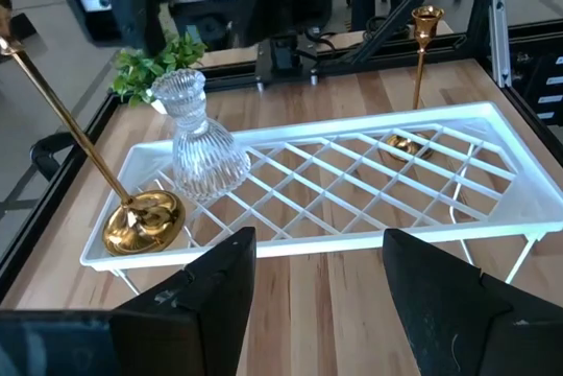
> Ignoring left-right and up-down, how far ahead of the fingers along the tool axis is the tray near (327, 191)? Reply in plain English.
The approach-axis offset between the TCP and the tray is 18.2 centimeters.
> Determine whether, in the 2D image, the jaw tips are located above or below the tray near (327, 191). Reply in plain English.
In the 2D image, the jaw tips are below the tray near (327, 191).
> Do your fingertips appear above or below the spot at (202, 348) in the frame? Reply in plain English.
In the frame, the fingertips are above the spot at (202, 348).
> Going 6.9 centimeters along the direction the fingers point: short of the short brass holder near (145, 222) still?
Yes
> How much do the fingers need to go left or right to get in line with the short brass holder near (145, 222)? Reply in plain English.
The lateral move that lines the hand up with the short brass holder near (145, 222) is 12.4 centimeters left.
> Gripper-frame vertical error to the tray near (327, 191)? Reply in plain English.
The TCP, moving up or down in the tool frame to center on the tray near (327, 191), needs to go 4.6 centimeters down.
